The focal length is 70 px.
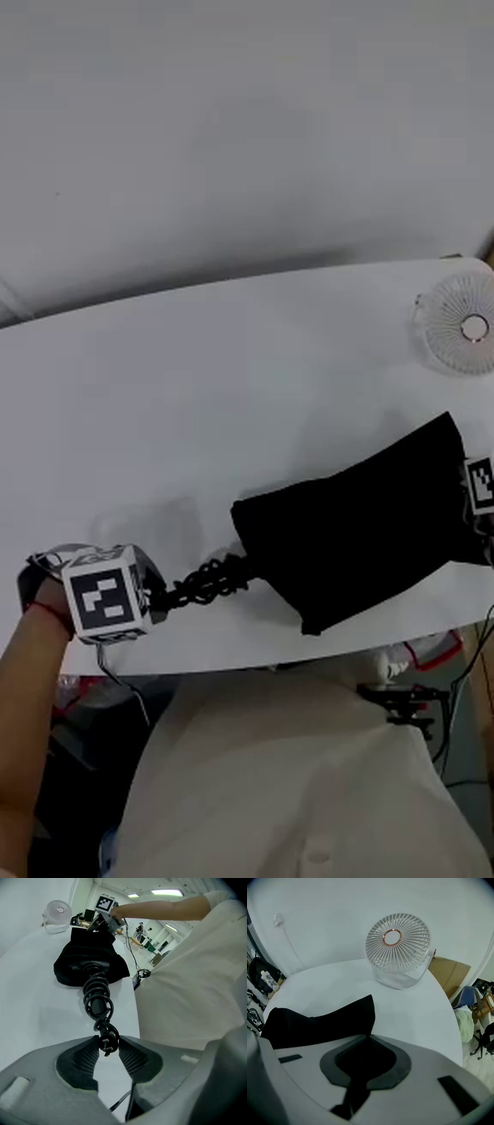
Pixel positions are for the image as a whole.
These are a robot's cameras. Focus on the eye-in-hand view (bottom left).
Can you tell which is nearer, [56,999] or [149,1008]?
[56,999]

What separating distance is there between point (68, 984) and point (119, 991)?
0.15 metres

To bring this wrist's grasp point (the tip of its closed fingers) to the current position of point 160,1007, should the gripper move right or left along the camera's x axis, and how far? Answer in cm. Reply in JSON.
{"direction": "right", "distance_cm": 13.9}

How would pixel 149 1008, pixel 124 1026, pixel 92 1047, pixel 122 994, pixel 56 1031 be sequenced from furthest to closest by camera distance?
pixel 149 1008 → pixel 122 994 → pixel 124 1026 → pixel 56 1031 → pixel 92 1047

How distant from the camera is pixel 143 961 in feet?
10.33

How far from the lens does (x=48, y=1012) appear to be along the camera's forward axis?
10.5cm

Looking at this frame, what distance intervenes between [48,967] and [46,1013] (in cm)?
14.2

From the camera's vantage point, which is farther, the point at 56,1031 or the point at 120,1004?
the point at 120,1004

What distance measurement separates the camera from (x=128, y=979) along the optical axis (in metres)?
0.28

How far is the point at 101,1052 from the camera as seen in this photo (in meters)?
0.14

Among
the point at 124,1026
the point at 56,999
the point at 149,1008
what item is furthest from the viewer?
the point at 149,1008

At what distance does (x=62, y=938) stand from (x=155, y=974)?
46.0 cm

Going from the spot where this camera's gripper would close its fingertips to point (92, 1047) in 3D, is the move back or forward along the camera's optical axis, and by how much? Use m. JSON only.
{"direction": "back", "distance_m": 0.034}

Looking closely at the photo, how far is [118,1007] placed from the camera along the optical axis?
207mm

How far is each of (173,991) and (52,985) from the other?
1.154ft

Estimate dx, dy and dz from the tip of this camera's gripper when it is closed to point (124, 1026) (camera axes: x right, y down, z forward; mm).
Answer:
(15, 15, 83)

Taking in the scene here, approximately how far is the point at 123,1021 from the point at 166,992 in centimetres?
17.6

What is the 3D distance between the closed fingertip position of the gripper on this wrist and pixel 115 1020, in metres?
0.08

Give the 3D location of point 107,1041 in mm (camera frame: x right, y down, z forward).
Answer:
(-21, 57, 95)

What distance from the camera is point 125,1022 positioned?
200mm

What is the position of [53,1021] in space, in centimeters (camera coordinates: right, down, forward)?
(-14.3, 4.3, 10.6)

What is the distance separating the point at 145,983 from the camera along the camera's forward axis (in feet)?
1.10

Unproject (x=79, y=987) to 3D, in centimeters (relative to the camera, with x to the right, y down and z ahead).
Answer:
(-11.4, -3.7, 16.8)

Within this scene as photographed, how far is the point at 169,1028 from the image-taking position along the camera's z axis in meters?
0.21

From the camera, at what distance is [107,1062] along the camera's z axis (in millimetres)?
133

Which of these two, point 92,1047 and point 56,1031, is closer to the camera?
point 92,1047

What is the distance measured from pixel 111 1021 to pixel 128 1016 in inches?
2.12
